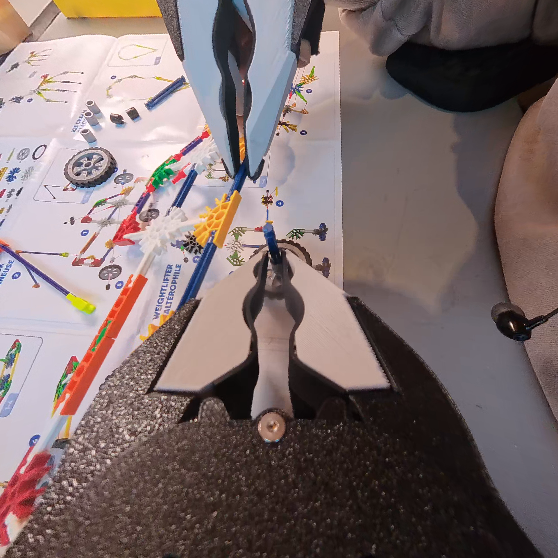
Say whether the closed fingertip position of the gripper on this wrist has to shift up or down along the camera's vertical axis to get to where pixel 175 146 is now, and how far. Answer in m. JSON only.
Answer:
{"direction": "up", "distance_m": 0.117}

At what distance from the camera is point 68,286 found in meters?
0.183

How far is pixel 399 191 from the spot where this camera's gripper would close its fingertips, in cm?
12.5

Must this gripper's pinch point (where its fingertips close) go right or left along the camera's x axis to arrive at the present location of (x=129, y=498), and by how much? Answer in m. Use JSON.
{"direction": "left", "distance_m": 0.027}

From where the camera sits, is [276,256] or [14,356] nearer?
[276,256]

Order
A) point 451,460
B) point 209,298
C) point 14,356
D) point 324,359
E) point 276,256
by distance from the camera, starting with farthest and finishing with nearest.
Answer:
point 14,356
point 276,256
point 209,298
point 324,359
point 451,460

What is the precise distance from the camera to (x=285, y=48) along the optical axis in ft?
0.394

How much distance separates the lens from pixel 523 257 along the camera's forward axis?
0.508 ft

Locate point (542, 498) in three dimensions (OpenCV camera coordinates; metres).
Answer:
(0.136, 0.114, 0.121)

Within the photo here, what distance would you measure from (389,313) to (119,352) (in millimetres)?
189

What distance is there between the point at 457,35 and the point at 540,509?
1.085 feet

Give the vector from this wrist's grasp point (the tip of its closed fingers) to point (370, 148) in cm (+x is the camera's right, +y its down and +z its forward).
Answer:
(8.4, -10.5, 6.3)

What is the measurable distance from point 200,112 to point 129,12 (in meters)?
0.240

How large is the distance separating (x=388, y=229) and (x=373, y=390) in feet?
0.497

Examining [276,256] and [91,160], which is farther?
[91,160]

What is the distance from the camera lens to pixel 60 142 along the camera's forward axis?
0.243 meters

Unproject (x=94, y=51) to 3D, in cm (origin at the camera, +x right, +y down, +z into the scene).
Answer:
(-23.7, -29.2, 30.0)

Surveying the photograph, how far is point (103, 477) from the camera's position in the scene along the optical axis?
0.148 ft

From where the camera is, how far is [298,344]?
0.077 metres

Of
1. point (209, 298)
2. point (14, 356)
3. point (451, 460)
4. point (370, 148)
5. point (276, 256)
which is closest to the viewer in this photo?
point (451, 460)

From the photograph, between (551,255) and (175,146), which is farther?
(175,146)

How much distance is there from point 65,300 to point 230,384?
187 mm

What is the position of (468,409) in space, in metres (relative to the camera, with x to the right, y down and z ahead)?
(0.111, 0.077, 0.137)

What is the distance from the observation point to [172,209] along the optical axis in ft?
0.505

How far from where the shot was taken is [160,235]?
0.148 metres

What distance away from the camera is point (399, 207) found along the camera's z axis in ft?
0.627

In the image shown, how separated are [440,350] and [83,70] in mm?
477
